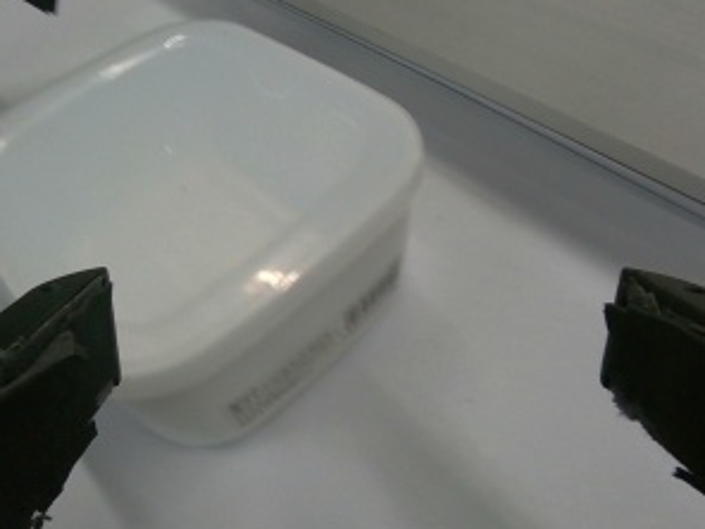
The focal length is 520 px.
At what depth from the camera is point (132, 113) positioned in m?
0.161

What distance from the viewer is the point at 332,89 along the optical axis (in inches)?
6.07

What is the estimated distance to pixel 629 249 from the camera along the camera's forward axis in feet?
0.644

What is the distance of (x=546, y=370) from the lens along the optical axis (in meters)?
0.171

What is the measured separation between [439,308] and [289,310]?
78 mm

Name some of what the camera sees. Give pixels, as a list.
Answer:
- container (194, 198)

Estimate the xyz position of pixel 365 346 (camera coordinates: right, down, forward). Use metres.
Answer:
(0.004, 0.028, 0.180)

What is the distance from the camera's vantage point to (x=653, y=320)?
82 millimetres

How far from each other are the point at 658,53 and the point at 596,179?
71mm

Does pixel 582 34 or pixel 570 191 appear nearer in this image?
pixel 570 191

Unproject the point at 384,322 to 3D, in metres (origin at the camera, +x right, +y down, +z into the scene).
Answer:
(0.011, 0.021, 0.185)

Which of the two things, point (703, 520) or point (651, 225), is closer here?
point (703, 520)

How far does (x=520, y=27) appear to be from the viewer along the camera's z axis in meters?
0.252

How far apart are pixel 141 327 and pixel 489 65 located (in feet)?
0.639

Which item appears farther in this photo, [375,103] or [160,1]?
[160,1]

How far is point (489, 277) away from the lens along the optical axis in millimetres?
193

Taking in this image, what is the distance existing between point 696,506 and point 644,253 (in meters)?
0.085

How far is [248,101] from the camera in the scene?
157mm
